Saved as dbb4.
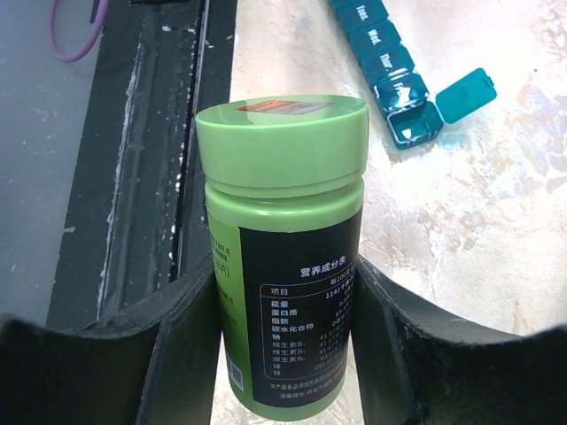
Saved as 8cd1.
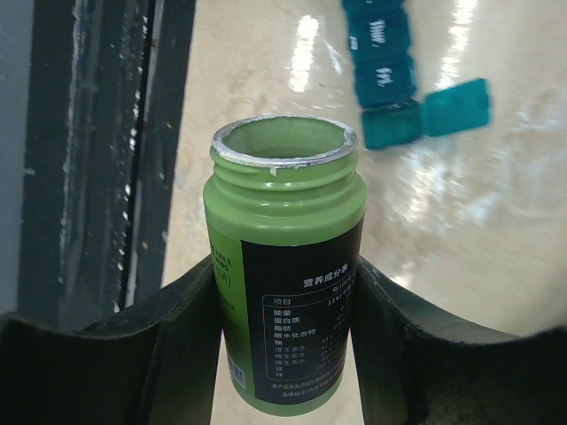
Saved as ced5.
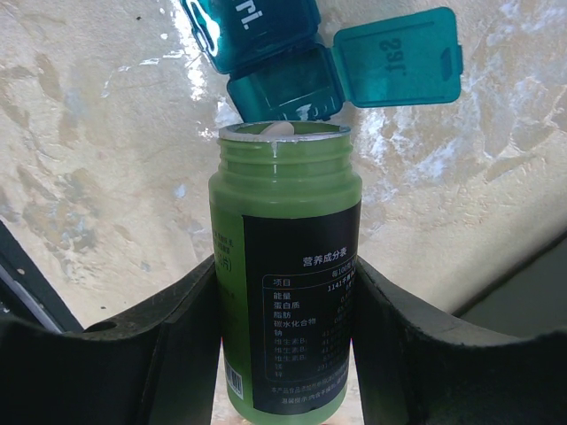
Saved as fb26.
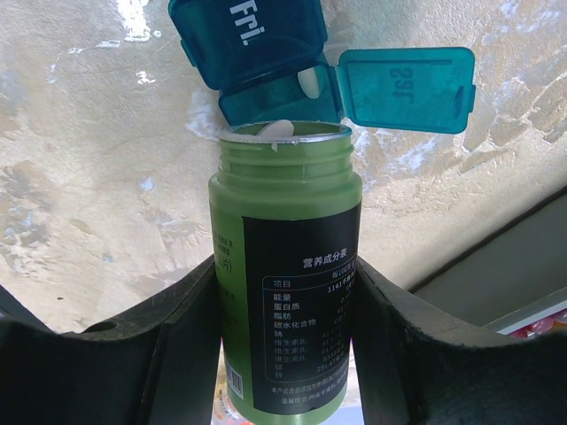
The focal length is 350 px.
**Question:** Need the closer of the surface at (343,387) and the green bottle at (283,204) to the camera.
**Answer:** The green bottle at (283,204).

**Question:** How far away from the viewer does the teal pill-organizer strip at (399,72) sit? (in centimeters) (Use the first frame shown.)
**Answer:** 28.9 cm.

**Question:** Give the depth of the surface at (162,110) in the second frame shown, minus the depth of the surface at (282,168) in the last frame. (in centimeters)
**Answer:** 20.2 cm.

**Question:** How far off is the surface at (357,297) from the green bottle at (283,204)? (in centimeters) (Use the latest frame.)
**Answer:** 4.9 cm.

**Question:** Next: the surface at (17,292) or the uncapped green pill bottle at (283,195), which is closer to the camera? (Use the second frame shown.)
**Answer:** The uncapped green pill bottle at (283,195).

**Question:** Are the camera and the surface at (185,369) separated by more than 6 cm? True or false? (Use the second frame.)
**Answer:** True.

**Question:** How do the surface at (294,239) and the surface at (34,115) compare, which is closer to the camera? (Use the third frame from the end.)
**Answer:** The surface at (294,239).

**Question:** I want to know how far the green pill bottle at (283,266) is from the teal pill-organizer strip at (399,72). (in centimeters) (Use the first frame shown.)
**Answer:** 25.3 cm.

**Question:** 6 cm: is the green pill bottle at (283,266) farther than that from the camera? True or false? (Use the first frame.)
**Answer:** True.

